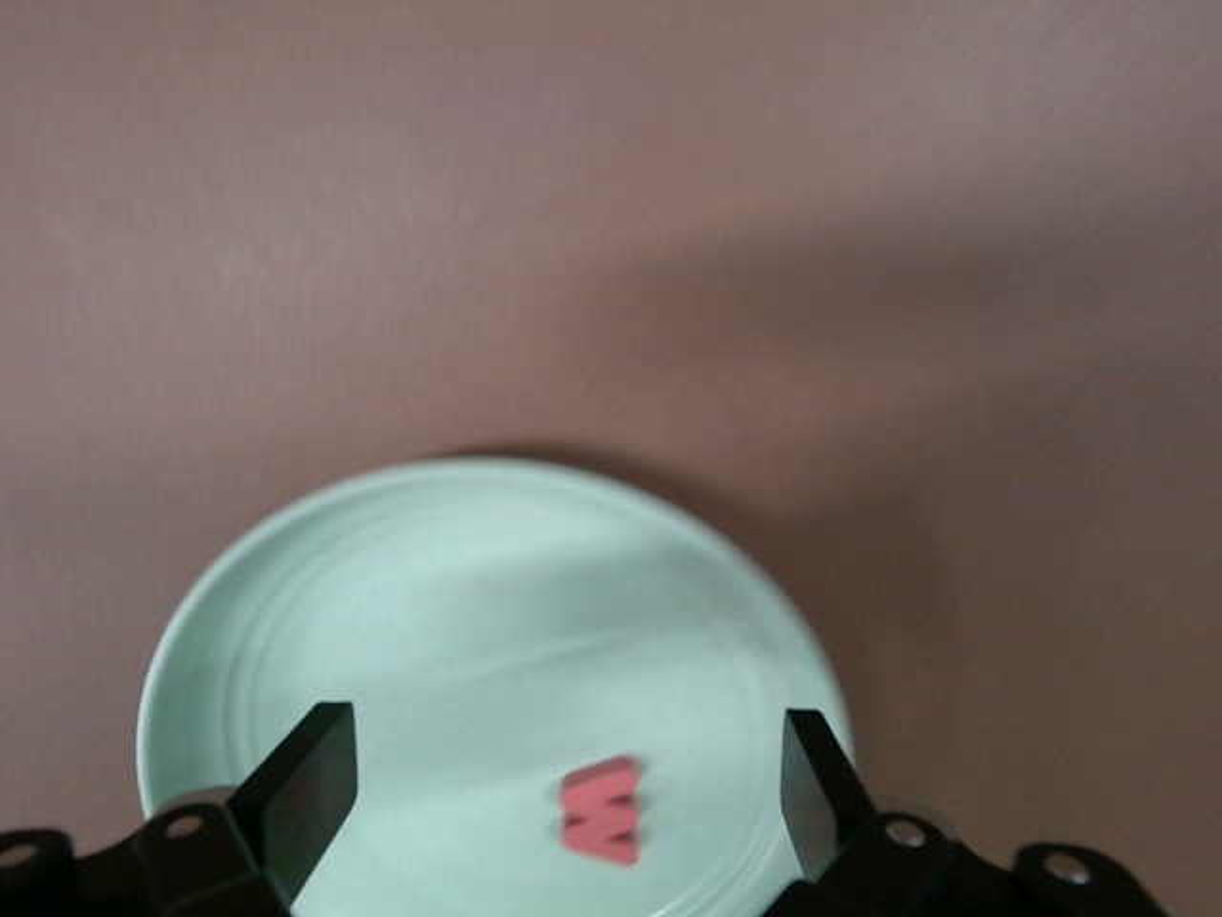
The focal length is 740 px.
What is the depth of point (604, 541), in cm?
20.8
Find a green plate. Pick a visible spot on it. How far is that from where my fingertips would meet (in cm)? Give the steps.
Where the fingertips would meet: at (570, 746), depth ≈ 16.4 cm
Green plate: at (524, 621), depth ≈ 21.7 cm
Ahead = object depth − fingertip depth = 21.7 − 16.4 = 5.3 cm
Right of the fingertips ≈ -1.7 cm
Down from the fingertips ≈ -1.7 cm
Straight-line distance = √(ahead² + right² + down²) = √(5.3² + (-1.7)² + (-1.7)²) = 5.8 cm
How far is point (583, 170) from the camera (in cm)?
18.8
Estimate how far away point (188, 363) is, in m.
0.201
